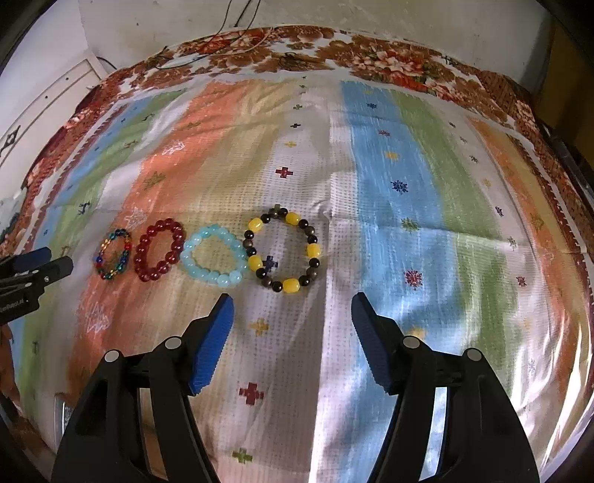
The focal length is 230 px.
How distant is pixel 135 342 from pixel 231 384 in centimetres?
10.6

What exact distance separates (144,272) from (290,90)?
0.41 meters

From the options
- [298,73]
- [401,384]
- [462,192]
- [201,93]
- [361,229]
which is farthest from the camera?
[298,73]

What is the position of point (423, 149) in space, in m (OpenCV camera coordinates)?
(0.202, -0.149, 0.299)

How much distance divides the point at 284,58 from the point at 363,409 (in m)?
0.75

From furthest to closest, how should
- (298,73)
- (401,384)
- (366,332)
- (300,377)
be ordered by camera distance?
(298,73) → (300,377) → (366,332) → (401,384)

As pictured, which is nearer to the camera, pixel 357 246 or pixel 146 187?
pixel 357 246

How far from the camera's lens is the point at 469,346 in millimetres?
162

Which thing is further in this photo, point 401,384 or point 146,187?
point 146,187

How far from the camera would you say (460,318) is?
0.18 metres

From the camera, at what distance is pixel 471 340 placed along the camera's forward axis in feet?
0.54

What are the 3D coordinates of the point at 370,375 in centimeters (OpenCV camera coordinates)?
(6.1, 10.8, 15.8)

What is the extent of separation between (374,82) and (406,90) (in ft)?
0.27

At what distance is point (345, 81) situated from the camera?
1.373ft

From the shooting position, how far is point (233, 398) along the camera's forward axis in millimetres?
149

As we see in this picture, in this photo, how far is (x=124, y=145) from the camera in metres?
0.33

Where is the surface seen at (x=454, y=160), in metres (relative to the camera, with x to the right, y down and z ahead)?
(0.261, -0.137, 0.293)

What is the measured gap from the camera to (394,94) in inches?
15.81

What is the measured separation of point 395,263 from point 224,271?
16.3 cm

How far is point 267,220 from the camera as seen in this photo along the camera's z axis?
225mm

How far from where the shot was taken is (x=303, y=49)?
50.7 centimetres

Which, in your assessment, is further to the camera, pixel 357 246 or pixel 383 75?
pixel 383 75

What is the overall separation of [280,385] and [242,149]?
28.4 cm
